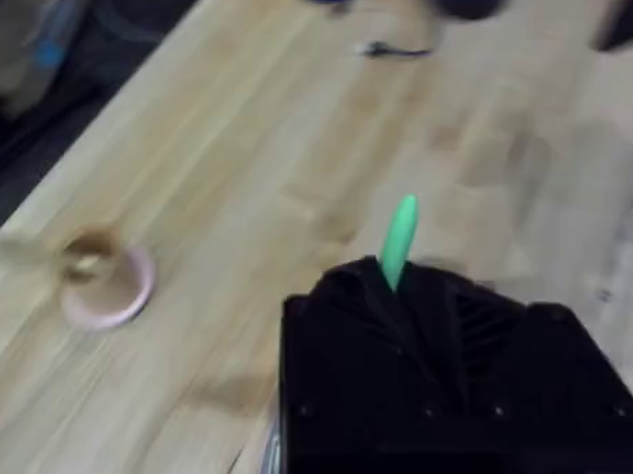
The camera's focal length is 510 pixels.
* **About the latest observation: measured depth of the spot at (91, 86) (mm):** 1539
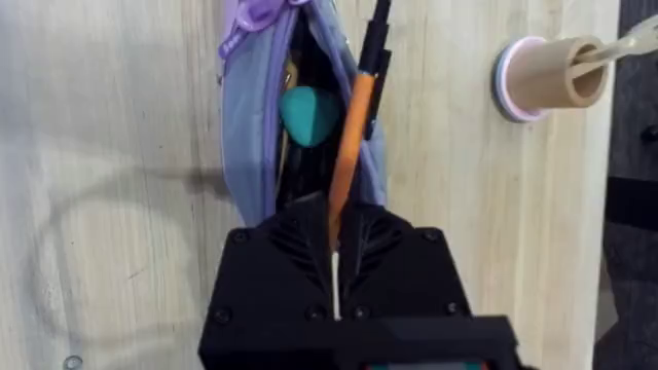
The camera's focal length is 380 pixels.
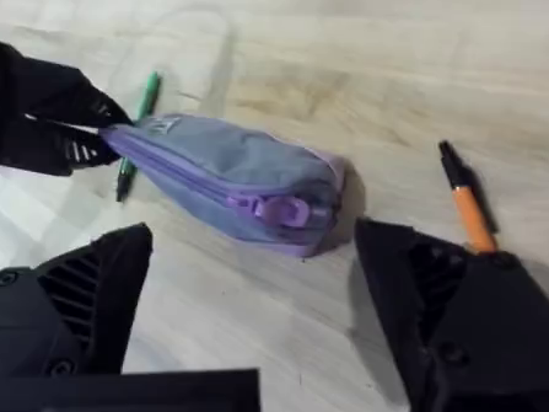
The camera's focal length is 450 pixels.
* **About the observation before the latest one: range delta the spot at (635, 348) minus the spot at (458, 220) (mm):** 1547
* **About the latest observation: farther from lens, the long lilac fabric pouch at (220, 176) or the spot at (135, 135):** spot at (135, 135)
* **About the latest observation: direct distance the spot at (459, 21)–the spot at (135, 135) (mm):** 242
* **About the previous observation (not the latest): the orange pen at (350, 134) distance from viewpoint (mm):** 194
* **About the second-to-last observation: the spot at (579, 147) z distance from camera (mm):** 417
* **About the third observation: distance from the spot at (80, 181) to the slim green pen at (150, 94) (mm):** 146
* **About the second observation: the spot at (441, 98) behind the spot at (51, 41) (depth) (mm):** 107
